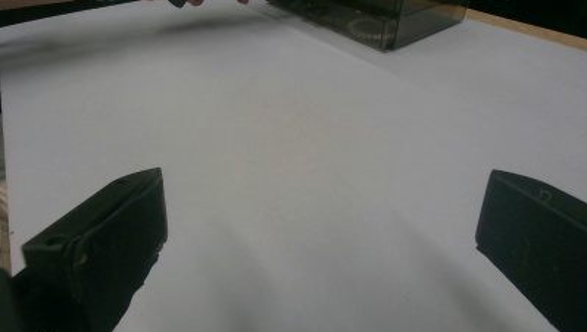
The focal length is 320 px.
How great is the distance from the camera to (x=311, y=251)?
0.548 feet

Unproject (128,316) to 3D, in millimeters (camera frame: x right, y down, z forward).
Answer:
(-75, 69, 144)

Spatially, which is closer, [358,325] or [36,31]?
[358,325]

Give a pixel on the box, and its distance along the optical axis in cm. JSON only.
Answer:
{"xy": [374, 9], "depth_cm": 33.4}

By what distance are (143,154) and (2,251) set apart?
9.4cm

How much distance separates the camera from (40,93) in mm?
294

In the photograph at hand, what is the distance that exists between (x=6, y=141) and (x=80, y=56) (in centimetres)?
15.1

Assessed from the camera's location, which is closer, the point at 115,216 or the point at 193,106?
the point at 115,216

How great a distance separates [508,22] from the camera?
38.4 cm

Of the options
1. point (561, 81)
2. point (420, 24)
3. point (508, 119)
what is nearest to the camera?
point (508, 119)

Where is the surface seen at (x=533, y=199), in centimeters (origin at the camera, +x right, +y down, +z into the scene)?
(5.7, 0.8, 7.6)

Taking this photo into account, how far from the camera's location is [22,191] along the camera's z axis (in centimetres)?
20.3

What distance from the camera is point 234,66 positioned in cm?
32.0

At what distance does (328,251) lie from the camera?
16.7cm

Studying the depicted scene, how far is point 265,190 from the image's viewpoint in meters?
0.199

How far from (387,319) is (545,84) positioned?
269mm

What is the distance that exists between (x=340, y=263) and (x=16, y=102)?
320 millimetres

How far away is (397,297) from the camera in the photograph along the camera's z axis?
0.148m
